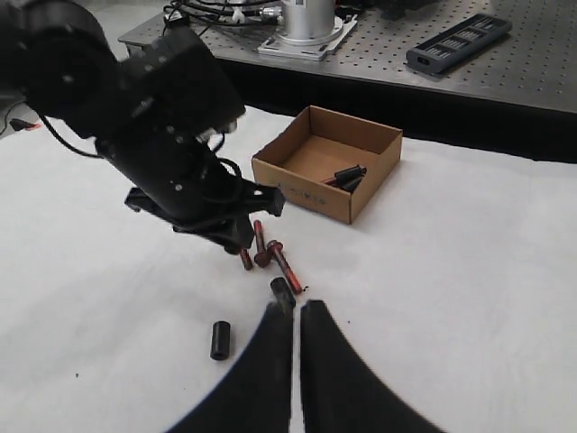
- In this picture, how far from the camera is the spot at (160, 136)?
Options: 21 cm | 31 cm
- 31 cm
- In this picture, how far from the camera is the spot at (470, 324)?
Options: 197 cm | 92 cm | 20 cm | 43 cm
- 43 cm
- In this picture, how far from the camera is the spot at (277, 373)?
Options: 4 cm | 8 cm
- 8 cm
- In this picture, how far from the camera is the spot at (124, 336)?
Options: 26 cm | 46 cm | 82 cm | 15 cm
- 46 cm
- In this picture, how far from the camera is the spot at (198, 148)?
Options: 4 cm | 9 cm | 34 cm | 17 cm
- 34 cm
- In this picture, how far from the camera is the spot at (120, 250)?
Options: 37 cm | 55 cm | 83 cm | 24 cm
- 55 cm
- How far into the scene is the spot at (526, 47), counting from the camera?
Options: 38 cm | 70 cm
- 70 cm
